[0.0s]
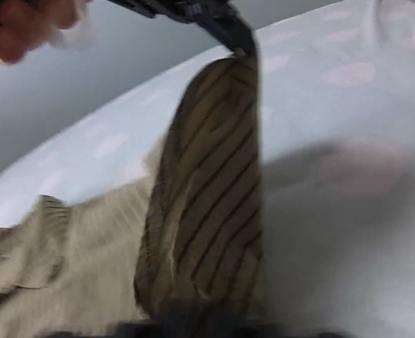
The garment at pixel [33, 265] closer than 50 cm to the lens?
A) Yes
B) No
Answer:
A
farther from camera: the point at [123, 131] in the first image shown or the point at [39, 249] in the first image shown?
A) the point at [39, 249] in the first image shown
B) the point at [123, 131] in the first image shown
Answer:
B
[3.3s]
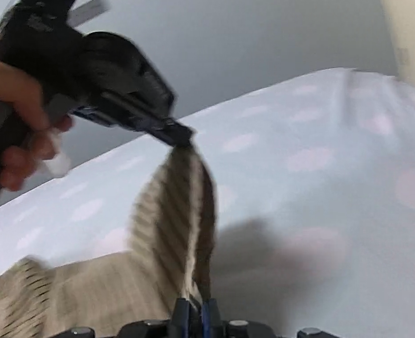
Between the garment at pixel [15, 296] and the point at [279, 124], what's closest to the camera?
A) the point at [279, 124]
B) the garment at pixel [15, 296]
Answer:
B
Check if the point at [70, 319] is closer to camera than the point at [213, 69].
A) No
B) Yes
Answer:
B
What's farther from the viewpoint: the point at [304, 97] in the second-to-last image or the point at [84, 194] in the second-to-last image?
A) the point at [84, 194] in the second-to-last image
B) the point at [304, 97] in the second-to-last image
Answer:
A
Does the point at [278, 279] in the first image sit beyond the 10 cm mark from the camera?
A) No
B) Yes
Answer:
B
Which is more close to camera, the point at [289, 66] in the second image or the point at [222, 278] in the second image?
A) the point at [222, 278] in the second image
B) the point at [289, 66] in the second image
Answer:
A
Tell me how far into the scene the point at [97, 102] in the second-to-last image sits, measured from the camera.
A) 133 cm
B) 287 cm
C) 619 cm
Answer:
A
